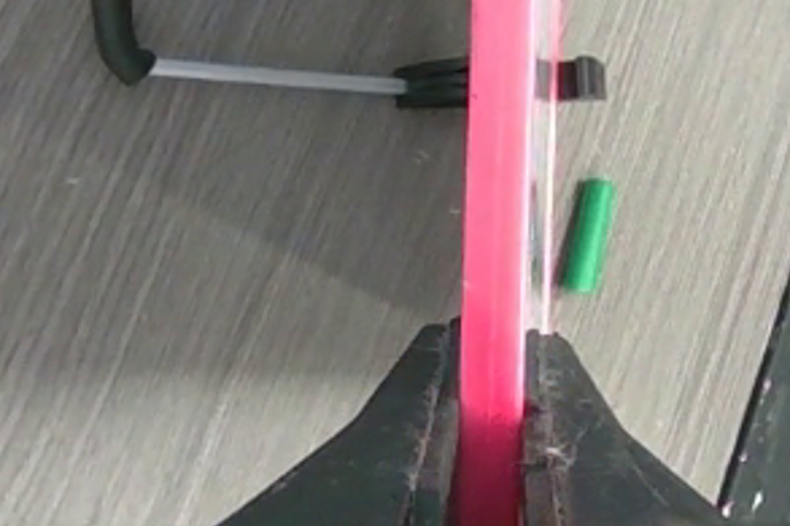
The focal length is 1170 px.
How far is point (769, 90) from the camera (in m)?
0.497
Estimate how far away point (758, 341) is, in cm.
49.7
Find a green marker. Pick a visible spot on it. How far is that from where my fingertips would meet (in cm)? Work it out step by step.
Where the fingertips would meet: pixel (483, 355), depth ~ 14.9 cm
Green marker: pixel (594, 195), depth ~ 42.6 cm
Ahead = object depth - fingertip depth = 42.6 - 14.9 = 27.7 cm
Right of the fingertips ~ 3.6 cm
Down from the fingertips ~ -2.5 cm
Total distance = sqrt(ahead**2 + right**2 + down**2) = sqrt(27.7**2 + 3.6**2 + (-2.5)**2) = 28.0 cm
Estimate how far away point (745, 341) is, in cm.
49.0
